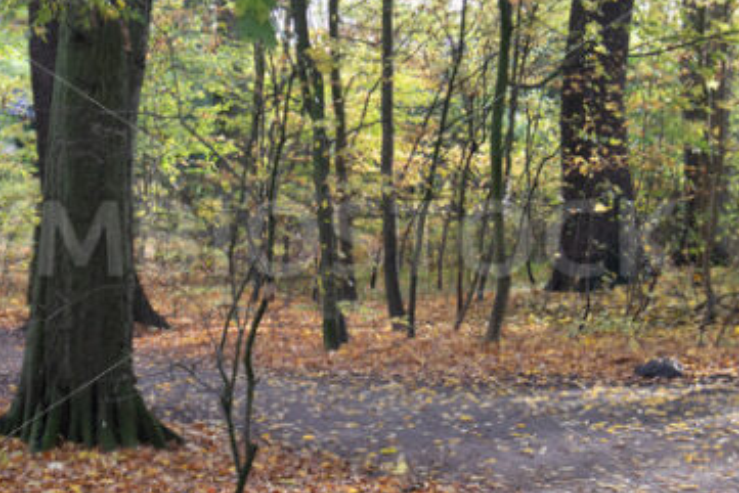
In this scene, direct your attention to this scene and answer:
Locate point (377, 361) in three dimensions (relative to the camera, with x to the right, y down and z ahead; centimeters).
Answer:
(10, 149, 1135)

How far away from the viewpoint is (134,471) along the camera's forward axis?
577 cm

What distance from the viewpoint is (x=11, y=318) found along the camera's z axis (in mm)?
13727

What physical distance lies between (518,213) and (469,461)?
1359 centimetres

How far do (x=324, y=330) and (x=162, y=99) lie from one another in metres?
5.69

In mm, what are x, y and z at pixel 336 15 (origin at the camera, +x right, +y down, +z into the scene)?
(-513, -3565, 13392)

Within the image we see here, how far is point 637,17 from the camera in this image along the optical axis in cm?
1277

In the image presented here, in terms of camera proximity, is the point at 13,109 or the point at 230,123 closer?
the point at 230,123

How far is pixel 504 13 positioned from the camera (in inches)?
419

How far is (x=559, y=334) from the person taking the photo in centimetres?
1247

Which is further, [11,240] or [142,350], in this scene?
[11,240]

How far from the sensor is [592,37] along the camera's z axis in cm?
1089

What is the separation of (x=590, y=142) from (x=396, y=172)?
308 centimetres

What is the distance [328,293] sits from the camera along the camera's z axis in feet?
39.4

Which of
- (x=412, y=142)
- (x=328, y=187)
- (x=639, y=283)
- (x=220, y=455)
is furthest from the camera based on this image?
(x=412, y=142)

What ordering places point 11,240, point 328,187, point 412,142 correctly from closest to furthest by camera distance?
point 328,187 < point 412,142 < point 11,240

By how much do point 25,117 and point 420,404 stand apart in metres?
14.8

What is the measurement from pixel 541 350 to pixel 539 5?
4.69 m

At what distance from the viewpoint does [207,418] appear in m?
7.75

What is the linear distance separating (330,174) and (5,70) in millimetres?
9503

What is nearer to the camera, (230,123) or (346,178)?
(346,178)

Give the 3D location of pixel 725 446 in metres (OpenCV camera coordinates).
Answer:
(2.73, 1.55, 6.99)

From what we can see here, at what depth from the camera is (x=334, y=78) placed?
37.0ft
